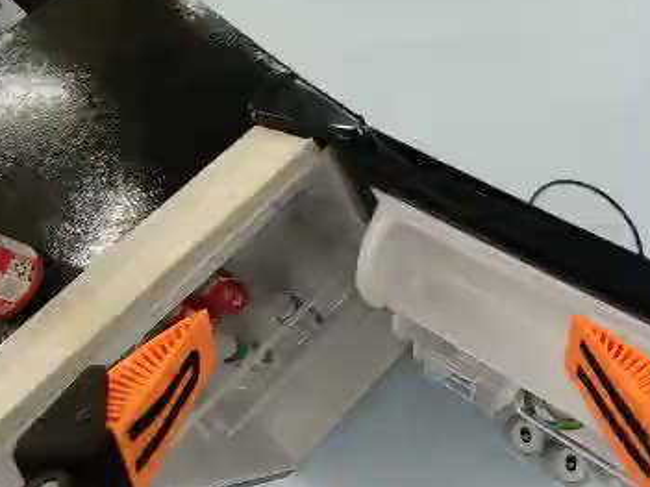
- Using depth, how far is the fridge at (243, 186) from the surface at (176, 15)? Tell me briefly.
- About 23.1 cm apart.
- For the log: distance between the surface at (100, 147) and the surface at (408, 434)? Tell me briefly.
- About 83.7 cm apart.
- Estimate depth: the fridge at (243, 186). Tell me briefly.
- 34.7 cm, roughly.
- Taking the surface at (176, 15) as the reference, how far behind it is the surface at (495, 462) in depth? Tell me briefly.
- Looks like 44.4 cm.
